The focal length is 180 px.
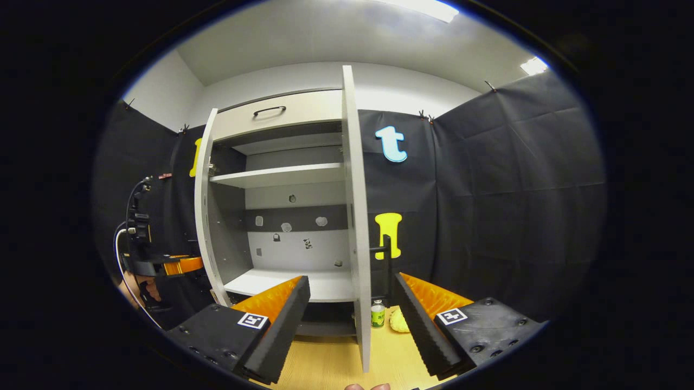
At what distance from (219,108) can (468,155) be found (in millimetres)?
1818

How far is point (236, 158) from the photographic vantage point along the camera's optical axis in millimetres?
599

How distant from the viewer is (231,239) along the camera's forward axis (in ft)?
1.780

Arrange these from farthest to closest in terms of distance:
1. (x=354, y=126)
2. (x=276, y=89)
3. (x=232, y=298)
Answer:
1. (x=276, y=89)
2. (x=232, y=298)
3. (x=354, y=126)

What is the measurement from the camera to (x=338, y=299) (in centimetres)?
42.1

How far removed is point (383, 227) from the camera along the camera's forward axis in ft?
2.870

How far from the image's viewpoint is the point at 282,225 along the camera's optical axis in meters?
0.706

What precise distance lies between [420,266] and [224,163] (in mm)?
1135

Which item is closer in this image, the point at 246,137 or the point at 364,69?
the point at 246,137

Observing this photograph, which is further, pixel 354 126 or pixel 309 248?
pixel 309 248

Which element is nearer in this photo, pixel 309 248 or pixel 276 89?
pixel 309 248

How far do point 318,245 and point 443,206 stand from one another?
29.05 inches

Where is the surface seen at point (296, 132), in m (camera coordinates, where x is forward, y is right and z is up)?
(0.499, -0.164, 0.242)

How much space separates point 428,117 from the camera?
1.018m

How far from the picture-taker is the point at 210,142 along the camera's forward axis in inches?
15.22

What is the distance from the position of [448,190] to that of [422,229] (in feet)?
0.977

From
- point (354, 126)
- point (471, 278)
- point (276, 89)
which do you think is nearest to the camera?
point (354, 126)

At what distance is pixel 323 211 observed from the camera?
28.52 inches

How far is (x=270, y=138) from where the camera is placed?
511 millimetres

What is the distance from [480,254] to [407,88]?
1425 millimetres

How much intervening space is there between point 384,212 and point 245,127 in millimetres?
758

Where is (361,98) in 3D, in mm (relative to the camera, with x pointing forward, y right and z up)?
(1029, 97, 806)

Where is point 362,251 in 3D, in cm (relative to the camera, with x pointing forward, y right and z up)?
(19.3, 1.7, -6.9)
